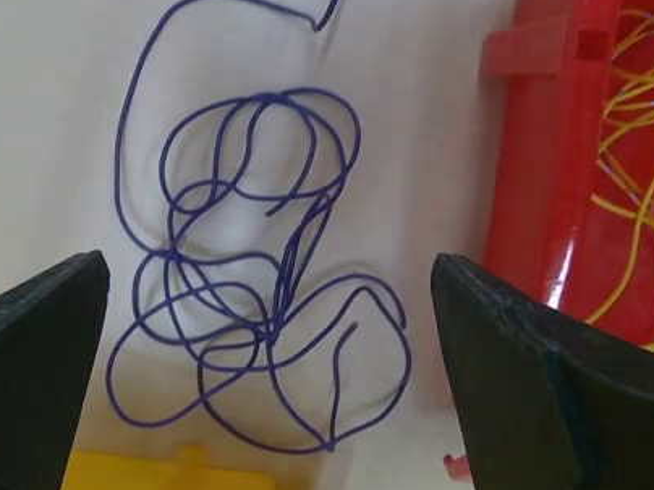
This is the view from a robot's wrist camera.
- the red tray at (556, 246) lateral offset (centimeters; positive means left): -7.0
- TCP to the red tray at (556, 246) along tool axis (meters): 0.006
